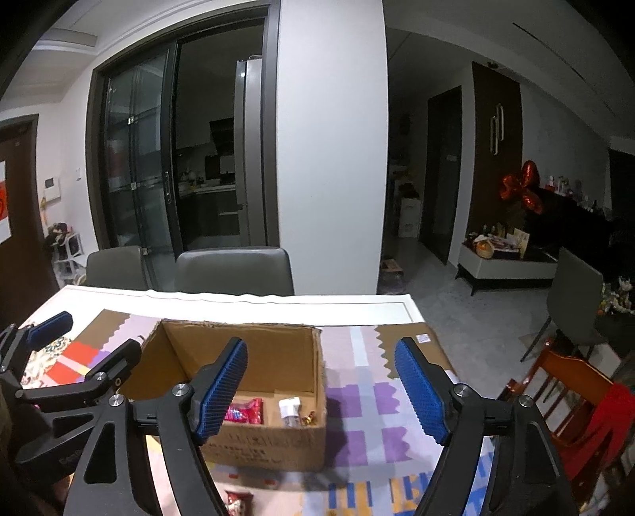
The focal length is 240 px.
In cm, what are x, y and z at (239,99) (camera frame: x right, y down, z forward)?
(-53.1, -112.9, 123.5)

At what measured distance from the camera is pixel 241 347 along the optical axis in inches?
4.41

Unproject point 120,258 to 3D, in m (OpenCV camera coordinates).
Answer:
(-0.807, -0.058, 0.740)

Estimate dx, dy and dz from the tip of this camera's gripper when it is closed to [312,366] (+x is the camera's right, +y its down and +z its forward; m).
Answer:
(-0.013, 0.100, 0.210)

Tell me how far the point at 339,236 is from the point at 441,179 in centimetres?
214.2

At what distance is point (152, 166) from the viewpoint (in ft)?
4.18

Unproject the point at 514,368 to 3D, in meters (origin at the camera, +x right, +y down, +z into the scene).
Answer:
(1.313, 0.643, 1.182)

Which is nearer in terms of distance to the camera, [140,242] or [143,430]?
[143,430]

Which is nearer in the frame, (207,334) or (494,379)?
(207,334)

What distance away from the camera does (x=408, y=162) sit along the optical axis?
3.39 meters

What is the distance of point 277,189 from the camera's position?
1.27 metres

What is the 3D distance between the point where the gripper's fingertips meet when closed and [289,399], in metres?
0.26

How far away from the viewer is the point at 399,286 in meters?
1.72

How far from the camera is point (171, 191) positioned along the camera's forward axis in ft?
4.36

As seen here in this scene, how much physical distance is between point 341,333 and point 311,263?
960 millimetres

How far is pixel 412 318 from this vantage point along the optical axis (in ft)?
1.87

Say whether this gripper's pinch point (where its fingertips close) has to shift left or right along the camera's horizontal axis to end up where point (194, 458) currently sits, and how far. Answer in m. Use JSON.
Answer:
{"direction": "left", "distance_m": 0.037}

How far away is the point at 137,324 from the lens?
51.4cm

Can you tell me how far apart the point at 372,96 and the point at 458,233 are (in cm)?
184.0

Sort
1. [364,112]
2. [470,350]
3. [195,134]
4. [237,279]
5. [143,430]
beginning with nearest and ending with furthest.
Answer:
[143,430], [237,279], [364,112], [470,350], [195,134]

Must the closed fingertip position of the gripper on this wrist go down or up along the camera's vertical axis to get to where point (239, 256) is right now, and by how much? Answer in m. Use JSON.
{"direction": "up", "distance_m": 0.087}

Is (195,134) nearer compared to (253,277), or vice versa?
(253,277)

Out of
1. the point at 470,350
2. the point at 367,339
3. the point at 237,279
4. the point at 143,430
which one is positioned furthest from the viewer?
the point at 470,350

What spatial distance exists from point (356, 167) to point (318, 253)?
54.2 centimetres

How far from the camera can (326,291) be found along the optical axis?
1.55 metres

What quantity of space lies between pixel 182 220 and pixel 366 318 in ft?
4.98

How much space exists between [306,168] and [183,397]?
129.8 cm
